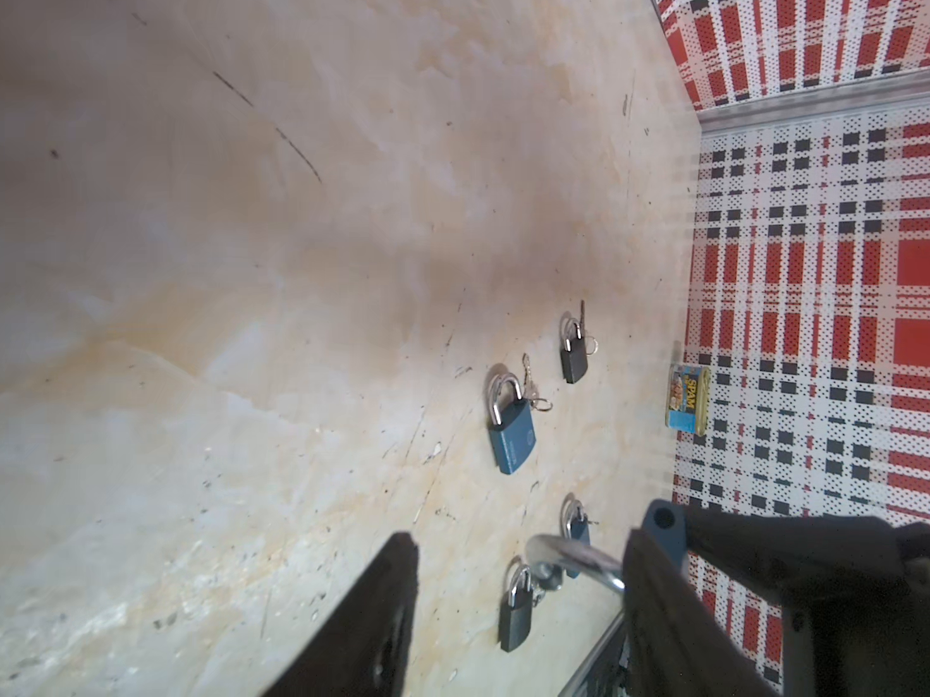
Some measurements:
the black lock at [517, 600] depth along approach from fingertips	5 inches
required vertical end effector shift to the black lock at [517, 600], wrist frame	Down: 9 inches
